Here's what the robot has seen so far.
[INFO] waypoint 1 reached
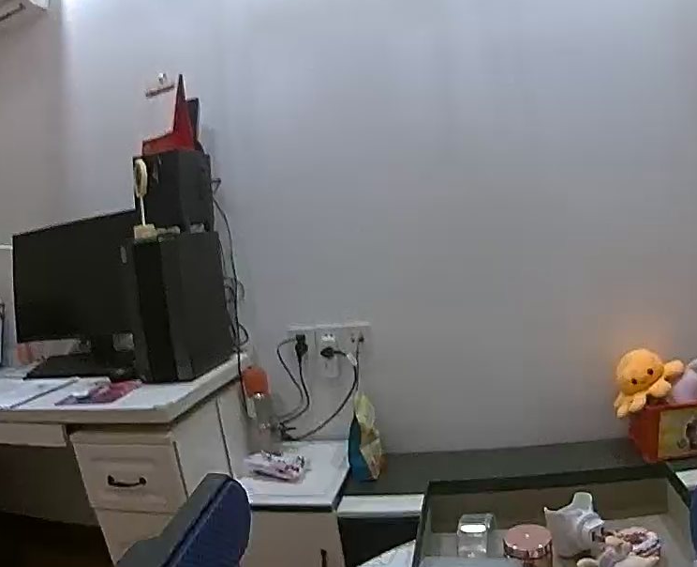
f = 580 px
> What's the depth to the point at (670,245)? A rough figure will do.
1.4 m
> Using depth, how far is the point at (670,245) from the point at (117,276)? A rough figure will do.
1.6 m
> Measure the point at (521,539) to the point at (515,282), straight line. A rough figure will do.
1.1 m
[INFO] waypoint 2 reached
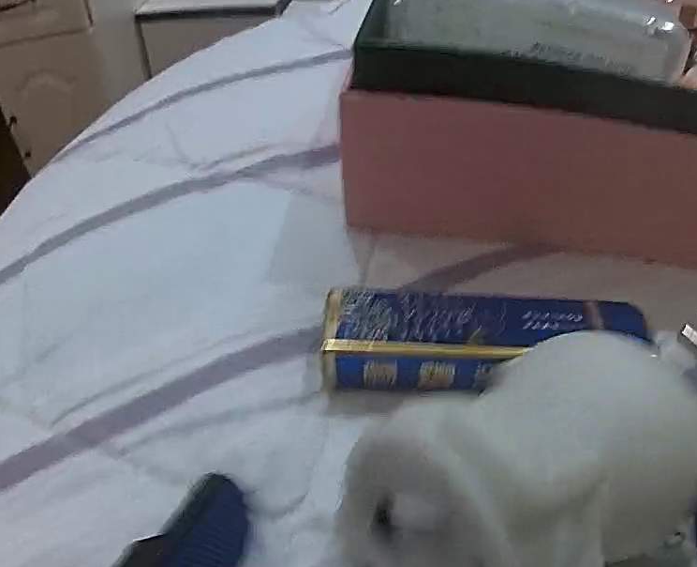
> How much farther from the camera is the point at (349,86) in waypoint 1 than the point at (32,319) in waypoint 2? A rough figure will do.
1.4 m
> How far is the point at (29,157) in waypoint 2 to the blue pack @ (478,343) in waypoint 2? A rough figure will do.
1.2 m
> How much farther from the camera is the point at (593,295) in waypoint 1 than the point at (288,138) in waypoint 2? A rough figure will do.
1.3 m
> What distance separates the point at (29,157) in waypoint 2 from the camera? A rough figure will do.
1.1 m
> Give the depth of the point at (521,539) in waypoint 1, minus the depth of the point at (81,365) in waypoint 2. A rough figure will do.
0.3 m
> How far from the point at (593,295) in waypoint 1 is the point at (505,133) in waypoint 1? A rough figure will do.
0.5 m
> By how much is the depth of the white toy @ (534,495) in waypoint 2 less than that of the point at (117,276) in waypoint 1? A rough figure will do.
1.5 m
